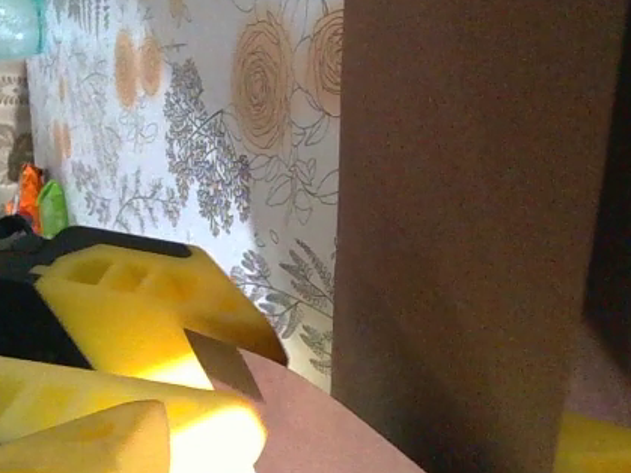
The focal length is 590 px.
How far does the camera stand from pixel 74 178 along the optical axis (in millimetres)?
438

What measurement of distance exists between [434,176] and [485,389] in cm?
3.3

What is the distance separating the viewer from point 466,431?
0.089 meters

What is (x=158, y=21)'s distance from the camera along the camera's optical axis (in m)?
0.247

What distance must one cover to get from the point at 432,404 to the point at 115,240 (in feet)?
0.330

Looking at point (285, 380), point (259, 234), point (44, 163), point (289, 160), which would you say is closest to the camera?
point (285, 380)

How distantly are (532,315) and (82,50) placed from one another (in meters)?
0.374

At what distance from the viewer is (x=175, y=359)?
0.478 feet

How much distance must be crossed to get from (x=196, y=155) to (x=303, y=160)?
8.0 centimetres

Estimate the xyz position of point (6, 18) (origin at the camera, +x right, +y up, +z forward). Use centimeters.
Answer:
(-24.6, 17.3, 45.5)

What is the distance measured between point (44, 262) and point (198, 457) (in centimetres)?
7.2

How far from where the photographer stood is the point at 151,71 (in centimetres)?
26.3

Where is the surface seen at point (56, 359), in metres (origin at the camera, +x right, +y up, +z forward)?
(-0.068, -0.032, 0.156)

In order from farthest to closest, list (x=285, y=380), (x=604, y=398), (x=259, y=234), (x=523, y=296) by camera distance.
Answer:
1. (x=259, y=234)
2. (x=285, y=380)
3. (x=604, y=398)
4. (x=523, y=296)

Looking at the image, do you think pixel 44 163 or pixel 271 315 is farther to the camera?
pixel 44 163

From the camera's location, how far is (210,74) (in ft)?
0.685

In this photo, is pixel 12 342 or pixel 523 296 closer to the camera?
pixel 523 296

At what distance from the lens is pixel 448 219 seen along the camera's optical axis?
9.1 centimetres

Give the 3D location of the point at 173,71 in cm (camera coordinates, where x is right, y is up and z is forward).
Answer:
(-5.9, 6.8, 23.9)

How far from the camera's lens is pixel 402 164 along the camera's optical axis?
102mm

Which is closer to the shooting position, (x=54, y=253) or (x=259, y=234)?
(x=54, y=253)

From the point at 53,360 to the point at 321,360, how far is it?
72mm

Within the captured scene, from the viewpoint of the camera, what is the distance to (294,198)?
0.559 feet
